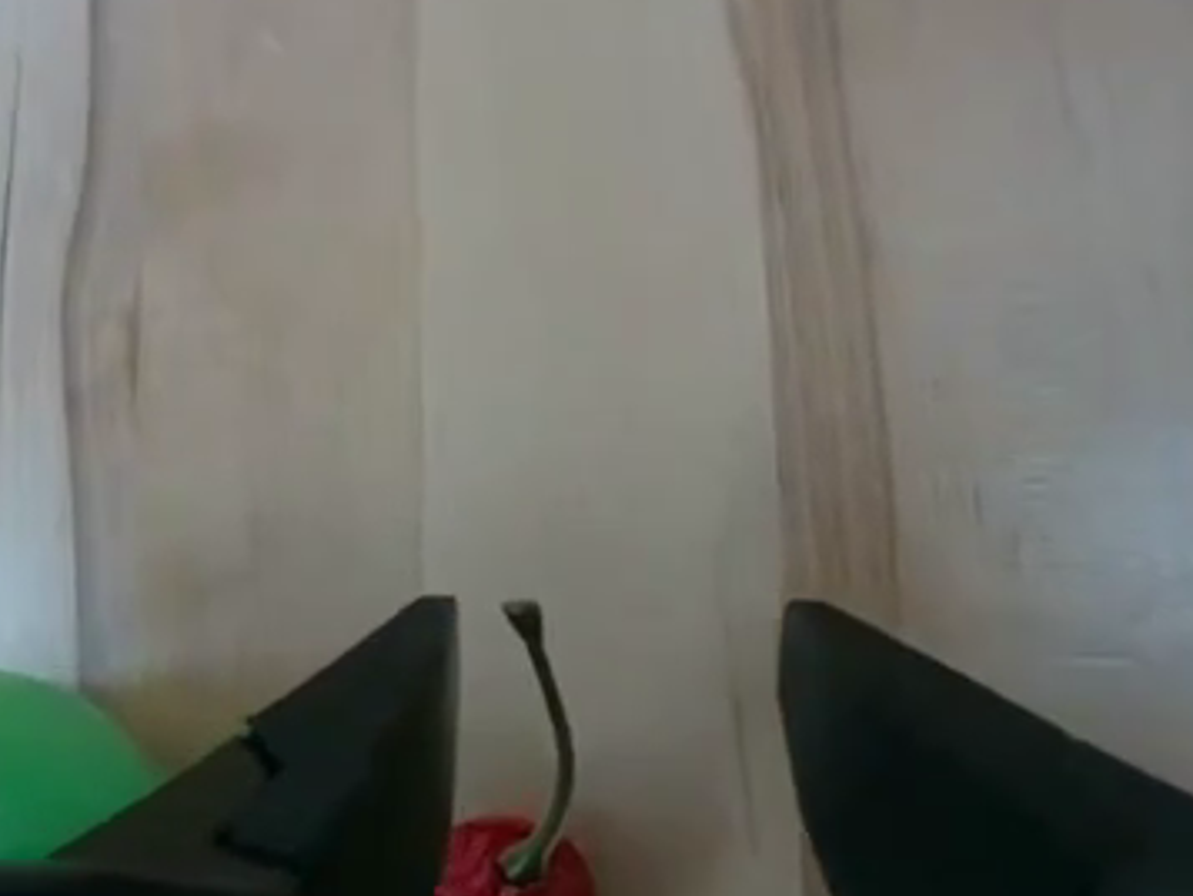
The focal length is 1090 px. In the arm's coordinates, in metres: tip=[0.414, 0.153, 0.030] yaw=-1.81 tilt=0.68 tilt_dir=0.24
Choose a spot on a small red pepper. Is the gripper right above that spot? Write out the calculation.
Small red pepper: pixel (512, 887)
Spot straight below the gripper: (671, 655)
Error right in the image ≈ -0.016 m
Error up in the image ≈ -0.026 m
Image right, in the arm's axes = (cos(yaw), sin(yaw)) = (cos(-1.81), sin(-1.81)) = (-0.237, -0.972)
Image up, in the arm's axes = (-sin(yaw), cos(yaw)) = (0.972, -0.237)
Move = error right × image right + error up × image up = -0.016 × (-0.237, -0.972) + (-0.026) × (0.972, -0.237) = (-0.021, 0.022) m
New position = tip + move = (0.414, 0.153) + (-0.021, 0.022) = (0.393, 0.175) m
Length of the move = √((-0.021)² + 0.022²) = 0.030 m
Lined up (within 0.02 m)? 0.030 ≥ 0.02, so no
